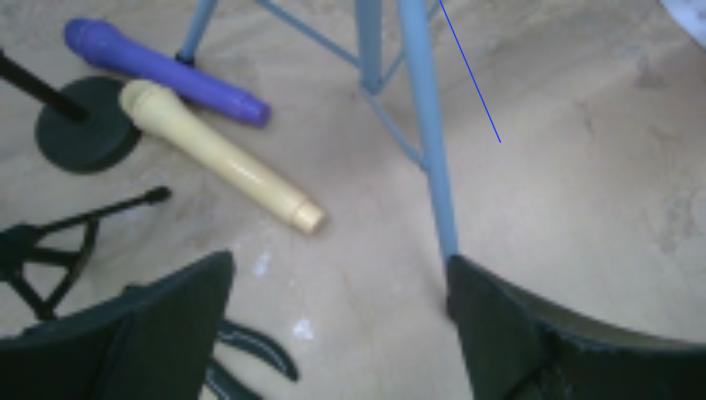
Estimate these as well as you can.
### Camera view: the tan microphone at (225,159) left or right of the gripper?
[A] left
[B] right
A

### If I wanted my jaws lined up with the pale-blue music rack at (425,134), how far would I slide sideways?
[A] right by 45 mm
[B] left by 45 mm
A

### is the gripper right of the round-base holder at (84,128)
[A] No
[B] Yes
B

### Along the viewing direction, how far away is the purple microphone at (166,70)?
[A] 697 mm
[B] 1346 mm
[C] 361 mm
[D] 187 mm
C

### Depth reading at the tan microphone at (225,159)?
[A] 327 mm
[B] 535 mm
A

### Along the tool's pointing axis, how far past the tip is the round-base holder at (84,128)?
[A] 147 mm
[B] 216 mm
B

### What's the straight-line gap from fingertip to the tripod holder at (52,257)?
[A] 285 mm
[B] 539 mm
A

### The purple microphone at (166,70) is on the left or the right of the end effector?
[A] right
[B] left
B

